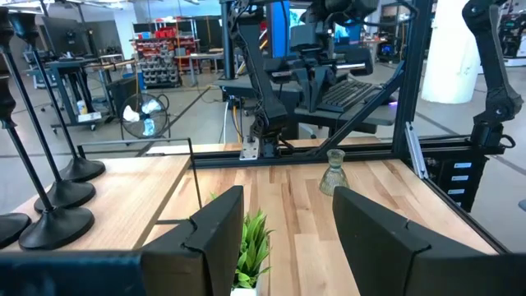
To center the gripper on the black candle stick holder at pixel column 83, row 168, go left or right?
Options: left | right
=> left
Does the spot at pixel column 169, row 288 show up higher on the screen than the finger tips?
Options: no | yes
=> no
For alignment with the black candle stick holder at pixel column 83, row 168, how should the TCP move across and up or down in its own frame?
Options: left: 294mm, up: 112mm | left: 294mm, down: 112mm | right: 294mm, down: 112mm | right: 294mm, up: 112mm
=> left: 294mm, down: 112mm
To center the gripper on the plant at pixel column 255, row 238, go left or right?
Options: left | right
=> left
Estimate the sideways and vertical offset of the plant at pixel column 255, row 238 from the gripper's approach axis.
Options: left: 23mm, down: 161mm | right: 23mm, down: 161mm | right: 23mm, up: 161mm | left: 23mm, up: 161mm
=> left: 23mm, down: 161mm
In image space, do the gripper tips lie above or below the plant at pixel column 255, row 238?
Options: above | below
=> above
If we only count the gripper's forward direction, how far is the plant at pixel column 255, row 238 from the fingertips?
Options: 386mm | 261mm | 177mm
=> 177mm
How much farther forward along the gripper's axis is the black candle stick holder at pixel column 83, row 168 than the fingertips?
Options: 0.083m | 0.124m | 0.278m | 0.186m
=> 0.278m
